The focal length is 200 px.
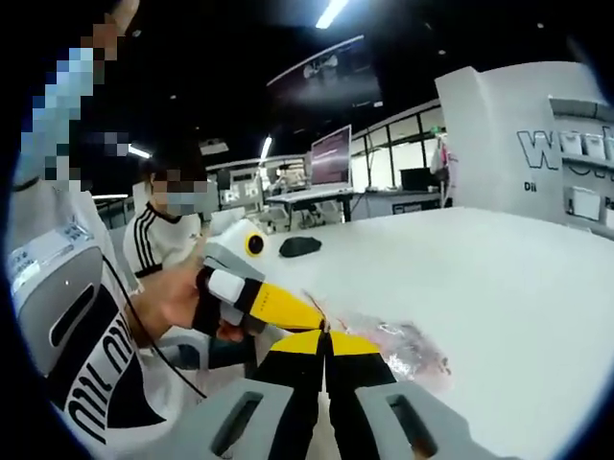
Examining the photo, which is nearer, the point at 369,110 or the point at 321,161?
the point at 369,110

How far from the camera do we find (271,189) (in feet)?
16.62

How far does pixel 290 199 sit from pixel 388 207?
186.3 cm

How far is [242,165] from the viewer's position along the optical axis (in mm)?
4909

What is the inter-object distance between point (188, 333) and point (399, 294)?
0.41 meters

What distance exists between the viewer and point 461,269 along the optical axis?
28.2 cm

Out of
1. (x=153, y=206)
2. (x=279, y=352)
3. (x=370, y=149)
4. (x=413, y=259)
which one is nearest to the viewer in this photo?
(x=279, y=352)

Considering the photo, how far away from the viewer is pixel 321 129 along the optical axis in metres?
0.77

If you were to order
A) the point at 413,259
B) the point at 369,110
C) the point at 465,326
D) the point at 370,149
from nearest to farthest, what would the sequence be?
the point at 465,326 < the point at 413,259 < the point at 369,110 < the point at 370,149

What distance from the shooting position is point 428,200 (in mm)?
2312

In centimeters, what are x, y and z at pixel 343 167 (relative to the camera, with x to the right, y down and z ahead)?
(9.2, -27.1, 72.0)

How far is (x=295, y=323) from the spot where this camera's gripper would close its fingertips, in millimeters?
29

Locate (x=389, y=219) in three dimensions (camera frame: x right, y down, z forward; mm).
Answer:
(284, -80, 779)

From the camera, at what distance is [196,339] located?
32.9cm

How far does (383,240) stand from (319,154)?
57.5 cm

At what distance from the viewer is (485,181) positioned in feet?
5.96

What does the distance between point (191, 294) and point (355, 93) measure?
0.77 metres

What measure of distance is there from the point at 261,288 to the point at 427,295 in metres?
0.21

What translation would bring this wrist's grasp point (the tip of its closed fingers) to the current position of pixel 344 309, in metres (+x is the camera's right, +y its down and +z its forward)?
(0.020, 0.030, 0.111)

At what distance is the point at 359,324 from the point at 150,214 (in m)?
0.66

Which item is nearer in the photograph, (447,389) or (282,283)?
(447,389)

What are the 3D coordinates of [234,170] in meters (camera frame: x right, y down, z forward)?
(-2.277, -1.878, 4.893)

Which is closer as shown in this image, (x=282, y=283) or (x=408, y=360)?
(x=408, y=360)

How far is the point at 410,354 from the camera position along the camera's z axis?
0.15 metres

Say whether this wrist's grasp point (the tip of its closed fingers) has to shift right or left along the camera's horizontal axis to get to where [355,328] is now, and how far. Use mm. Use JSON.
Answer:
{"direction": "right", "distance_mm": 27}

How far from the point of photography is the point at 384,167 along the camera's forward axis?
438.9 cm

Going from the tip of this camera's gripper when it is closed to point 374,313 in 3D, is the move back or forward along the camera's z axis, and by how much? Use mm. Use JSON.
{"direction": "forward", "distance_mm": 93}
